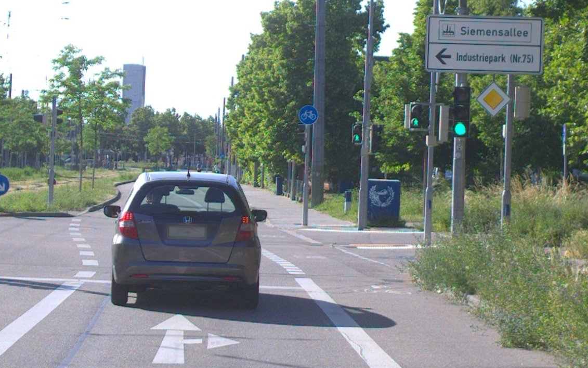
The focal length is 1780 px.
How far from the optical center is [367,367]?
14.5 meters

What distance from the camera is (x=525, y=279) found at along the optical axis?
65.0 feet

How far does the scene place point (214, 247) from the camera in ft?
62.2

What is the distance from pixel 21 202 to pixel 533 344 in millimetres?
36847

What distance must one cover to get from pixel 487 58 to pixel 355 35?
5168 centimetres

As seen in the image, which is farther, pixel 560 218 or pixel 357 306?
pixel 560 218

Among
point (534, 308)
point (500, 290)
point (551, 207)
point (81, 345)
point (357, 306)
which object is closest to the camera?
point (81, 345)

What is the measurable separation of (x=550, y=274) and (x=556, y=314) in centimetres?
404

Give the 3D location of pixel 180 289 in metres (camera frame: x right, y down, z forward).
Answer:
(-1.22, 1.13, 19.04)

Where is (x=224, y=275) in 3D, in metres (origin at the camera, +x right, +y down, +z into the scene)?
(-0.74, 0.97, 18.92)

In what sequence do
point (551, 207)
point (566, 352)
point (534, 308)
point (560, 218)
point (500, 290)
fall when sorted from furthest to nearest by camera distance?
point (551, 207), point (560, 218), point (500, 290), point (534, 308), point (566, 352)

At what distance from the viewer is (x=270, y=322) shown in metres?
18.3

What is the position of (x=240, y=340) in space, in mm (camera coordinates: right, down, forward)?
(-492, 1426, 16335)

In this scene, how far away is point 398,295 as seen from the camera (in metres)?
23.2

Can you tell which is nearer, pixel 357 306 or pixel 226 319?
pixel 226 319

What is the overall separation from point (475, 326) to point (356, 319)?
49.8 inches

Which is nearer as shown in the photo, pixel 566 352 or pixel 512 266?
pixel 566 352

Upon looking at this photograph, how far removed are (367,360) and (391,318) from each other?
15.1 ft

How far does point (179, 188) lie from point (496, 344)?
4.19 m

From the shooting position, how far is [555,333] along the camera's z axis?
1619cm

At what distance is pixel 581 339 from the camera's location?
13606 mm

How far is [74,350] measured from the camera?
591 inches

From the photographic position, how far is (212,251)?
741 inches
